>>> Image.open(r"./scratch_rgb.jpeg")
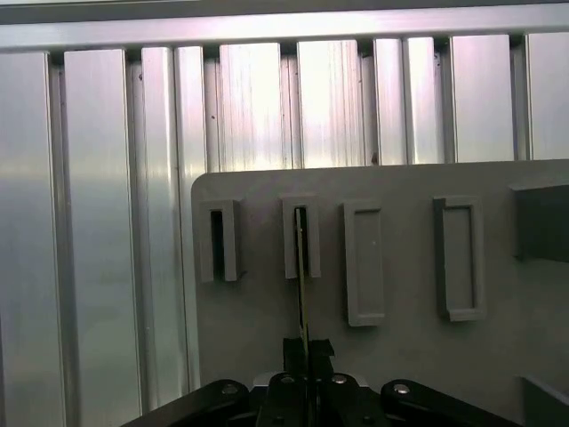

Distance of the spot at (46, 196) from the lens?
About 18.2 cm.
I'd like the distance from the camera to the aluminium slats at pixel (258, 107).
About 18.2 cm.
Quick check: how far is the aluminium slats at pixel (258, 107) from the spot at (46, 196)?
About 12.0 cm.
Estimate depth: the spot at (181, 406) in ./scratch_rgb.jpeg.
About 9.5 cm.
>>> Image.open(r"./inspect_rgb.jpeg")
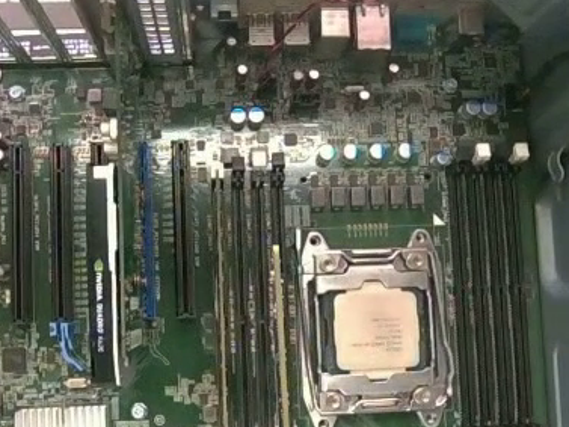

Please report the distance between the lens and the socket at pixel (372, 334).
About 30.1 cm.
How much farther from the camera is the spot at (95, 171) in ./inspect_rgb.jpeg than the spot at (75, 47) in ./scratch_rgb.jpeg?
6.4 cm.
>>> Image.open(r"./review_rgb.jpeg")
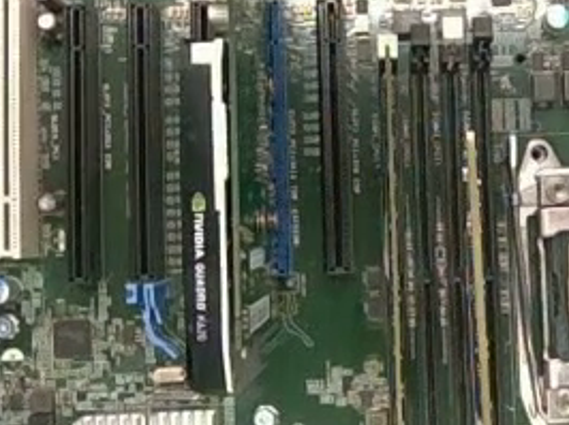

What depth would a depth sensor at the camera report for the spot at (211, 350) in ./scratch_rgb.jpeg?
About 17.5 cm.
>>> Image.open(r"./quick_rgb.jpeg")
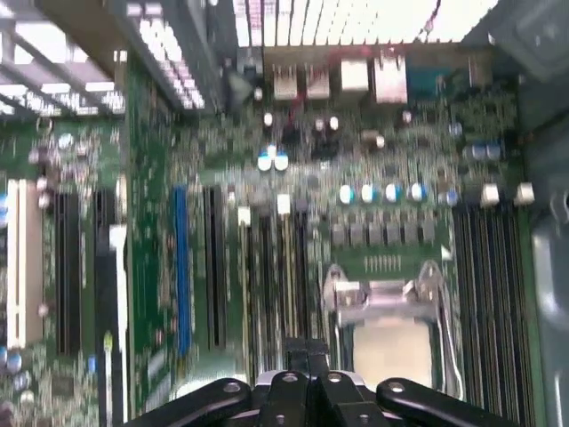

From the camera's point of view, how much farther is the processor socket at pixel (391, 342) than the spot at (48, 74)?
About 4.1 cm.
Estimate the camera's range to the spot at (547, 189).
About 19.6 cm.
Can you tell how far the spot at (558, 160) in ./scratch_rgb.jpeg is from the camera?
About 17.7 cm.
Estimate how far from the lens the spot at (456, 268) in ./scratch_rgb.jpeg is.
About 16.7 cm.
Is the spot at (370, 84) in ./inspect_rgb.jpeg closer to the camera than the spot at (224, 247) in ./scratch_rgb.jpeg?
No.
